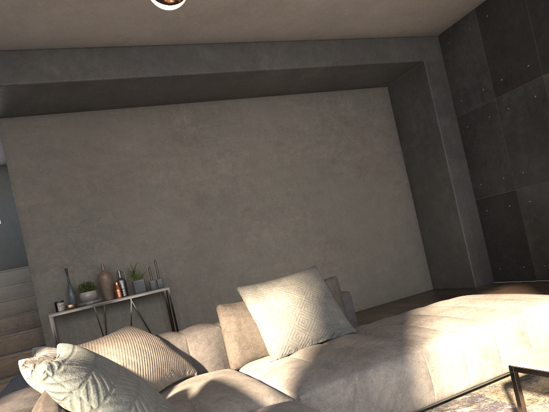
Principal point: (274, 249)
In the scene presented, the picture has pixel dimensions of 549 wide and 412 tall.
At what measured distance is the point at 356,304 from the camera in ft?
19.1

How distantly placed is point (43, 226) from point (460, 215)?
456cm

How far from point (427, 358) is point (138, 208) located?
363 cm

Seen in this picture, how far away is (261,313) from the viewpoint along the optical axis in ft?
8.46

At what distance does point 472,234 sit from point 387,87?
2.24m

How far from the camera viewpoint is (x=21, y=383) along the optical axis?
2.01m

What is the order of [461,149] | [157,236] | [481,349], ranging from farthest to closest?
[461,149] → [157,236] → [481,349]

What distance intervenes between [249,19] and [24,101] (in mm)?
2174

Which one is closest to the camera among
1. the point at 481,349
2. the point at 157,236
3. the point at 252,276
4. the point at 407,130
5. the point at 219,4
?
the point at 481,349

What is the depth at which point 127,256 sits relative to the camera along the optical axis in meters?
4.87

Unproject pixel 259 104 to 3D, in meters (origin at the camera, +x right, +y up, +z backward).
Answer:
(-0.18, 1.71, -5.58)

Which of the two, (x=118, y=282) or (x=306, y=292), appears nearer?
(x=306, y=292)

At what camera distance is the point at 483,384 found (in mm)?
2292

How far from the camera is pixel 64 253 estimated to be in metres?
4.65

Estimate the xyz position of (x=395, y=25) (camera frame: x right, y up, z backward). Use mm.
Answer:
(1320, 2443, -5168)

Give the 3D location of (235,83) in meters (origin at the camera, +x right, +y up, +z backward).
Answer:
(-0.41, 1.75, -5.01)

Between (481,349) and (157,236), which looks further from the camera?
(157,236)

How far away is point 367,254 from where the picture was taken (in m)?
5.94

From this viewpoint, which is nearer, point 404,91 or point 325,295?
point 325,295

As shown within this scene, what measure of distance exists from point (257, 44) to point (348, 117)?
169cm

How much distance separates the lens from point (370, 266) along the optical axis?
5.94m

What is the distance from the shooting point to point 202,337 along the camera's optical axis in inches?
104

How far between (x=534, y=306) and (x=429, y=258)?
3.78 meters
